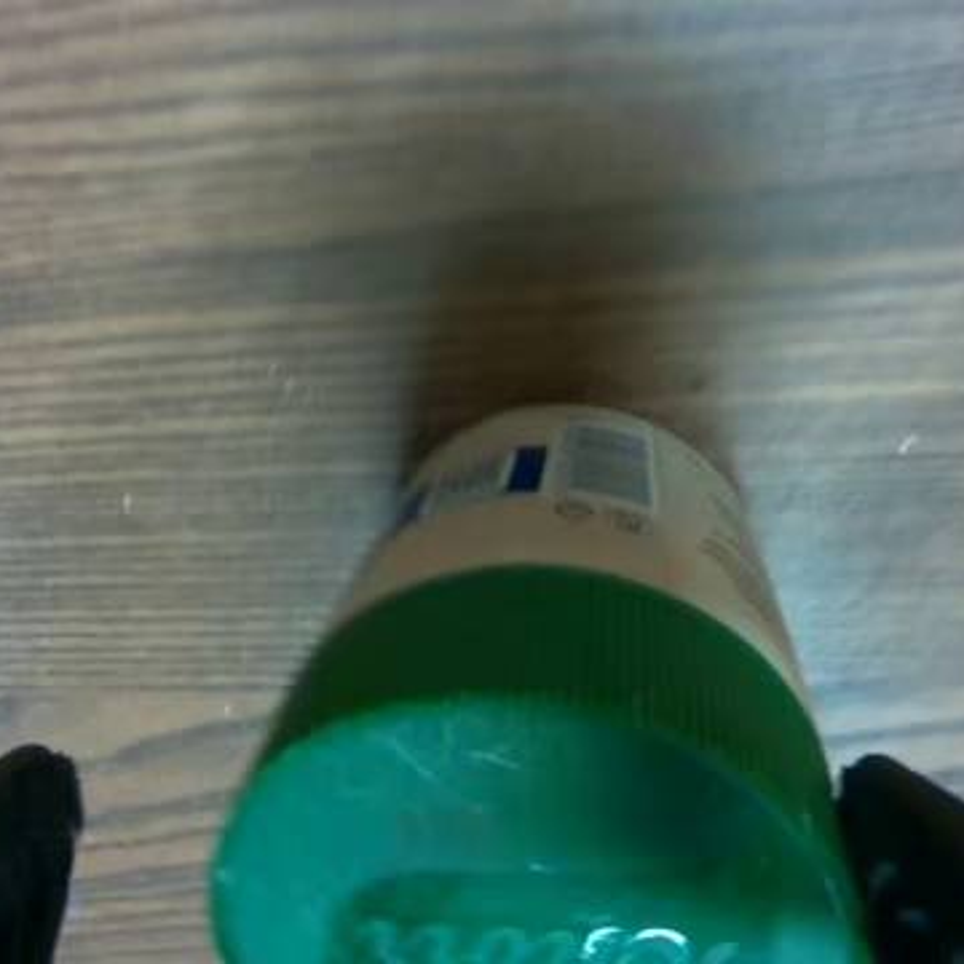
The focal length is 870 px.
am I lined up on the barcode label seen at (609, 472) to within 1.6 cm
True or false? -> False.
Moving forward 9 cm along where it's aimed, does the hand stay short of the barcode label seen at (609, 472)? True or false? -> False.
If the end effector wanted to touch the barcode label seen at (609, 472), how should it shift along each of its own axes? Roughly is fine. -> Right 2 cm, then up 2 cm, then forward 4 cm.
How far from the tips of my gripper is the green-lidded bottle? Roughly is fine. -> Around 2 cm.
